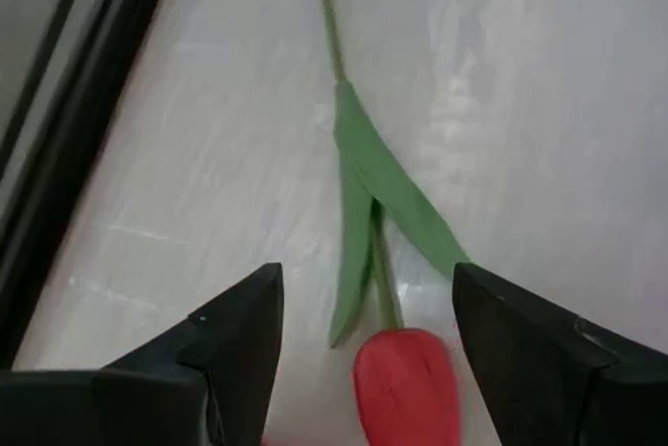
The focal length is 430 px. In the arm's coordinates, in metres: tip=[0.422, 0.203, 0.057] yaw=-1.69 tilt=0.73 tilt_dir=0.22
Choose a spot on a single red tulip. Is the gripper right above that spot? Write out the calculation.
Single red tulip: pixel (404, 379)
Going straight down, the gripper lands at: (399, 308)
Error right in the picture ≈ 0.002 m
Error up in the picture ≈ -0.025 m
Picture right, in the arm's axes = (cos(yaw), sin(yaw)) = (cos(-1.69), sin(-1.69)) = (-0.119, -0.993)
Picture up, in the arm's axes = (-sin(yaw), cos(yaw)) = (0.993, -0.119)
Move = error right × picture right + error up × picture up = 0.002 × (-0.119, -0.993) + (-0.025) × (0.993, -0.119) = (-0.025, 0.001) m
Target = tip + move = (0.422, 0.203) + (-0.025, 0.001) = (0.397, 0.204) m
Length of the move = √((-0.025)² + 0.001²) = 0.025 m
Lined up (within 0.02 m)? 0.025 ≥ 0.02, so no
